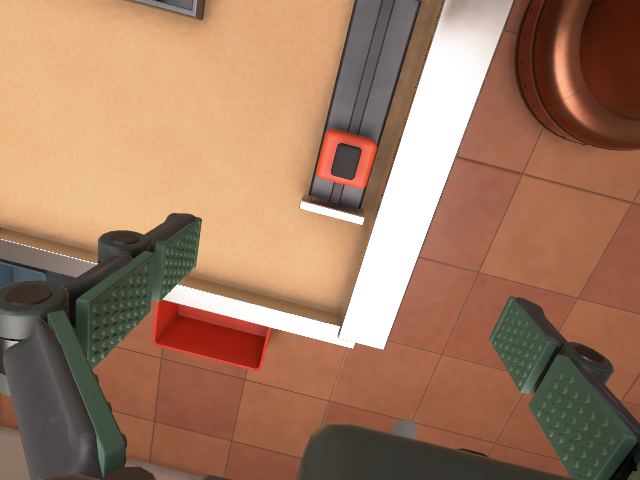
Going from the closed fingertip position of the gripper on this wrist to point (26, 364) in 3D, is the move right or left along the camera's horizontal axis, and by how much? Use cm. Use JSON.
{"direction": "left", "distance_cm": 7.7}

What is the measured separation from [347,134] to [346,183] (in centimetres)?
4.7

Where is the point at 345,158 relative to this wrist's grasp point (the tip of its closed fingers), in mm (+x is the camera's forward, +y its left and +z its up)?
(187, -11, 95)

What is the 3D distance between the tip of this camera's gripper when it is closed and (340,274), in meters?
0.291

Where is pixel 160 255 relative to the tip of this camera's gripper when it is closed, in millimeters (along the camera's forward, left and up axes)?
(-35, 70, 13)

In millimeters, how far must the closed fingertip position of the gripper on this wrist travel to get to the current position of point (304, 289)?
306

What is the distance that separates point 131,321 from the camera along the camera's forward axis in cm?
12.2

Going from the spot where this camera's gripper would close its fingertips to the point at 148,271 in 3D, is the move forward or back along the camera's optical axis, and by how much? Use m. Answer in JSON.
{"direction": "back", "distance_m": 0.044}

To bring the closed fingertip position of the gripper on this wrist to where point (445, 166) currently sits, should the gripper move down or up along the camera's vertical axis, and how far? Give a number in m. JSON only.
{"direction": "up", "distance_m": 0.091}

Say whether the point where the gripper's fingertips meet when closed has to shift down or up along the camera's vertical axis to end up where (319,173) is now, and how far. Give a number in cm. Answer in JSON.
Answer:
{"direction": "up", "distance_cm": 8.3}

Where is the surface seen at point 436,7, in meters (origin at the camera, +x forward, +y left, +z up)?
(0.352, -0.108, 0.215)

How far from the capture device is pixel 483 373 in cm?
139.6

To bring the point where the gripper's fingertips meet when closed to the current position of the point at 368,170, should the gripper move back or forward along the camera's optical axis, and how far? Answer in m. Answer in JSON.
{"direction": "forward", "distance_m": 0.198}

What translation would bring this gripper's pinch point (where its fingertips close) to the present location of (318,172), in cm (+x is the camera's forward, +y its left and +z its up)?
(20.3, 1.5, 8.4)

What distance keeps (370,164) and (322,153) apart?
0.048 meters

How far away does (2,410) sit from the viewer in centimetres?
166.8

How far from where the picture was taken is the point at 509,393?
1.418 m

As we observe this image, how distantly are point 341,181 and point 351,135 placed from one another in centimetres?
4.5

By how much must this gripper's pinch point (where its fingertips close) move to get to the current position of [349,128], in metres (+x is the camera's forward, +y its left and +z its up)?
(0.212, -0.016, 0.130)

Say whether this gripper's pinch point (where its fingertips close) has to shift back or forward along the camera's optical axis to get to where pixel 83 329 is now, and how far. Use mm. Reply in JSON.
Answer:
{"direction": "back", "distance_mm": 71}
